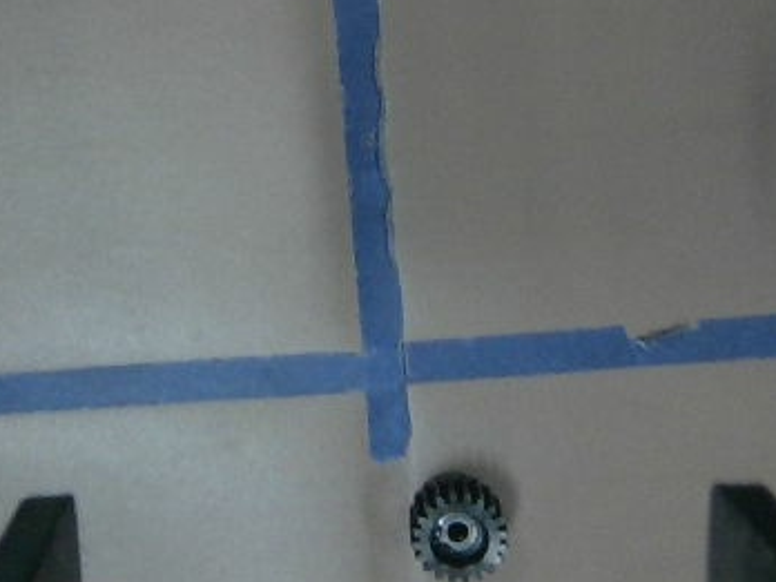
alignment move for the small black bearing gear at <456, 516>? Shift 2.1cm to the right and 3.5cm down.
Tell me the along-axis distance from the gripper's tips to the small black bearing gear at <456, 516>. About 7.2cm along the axis.
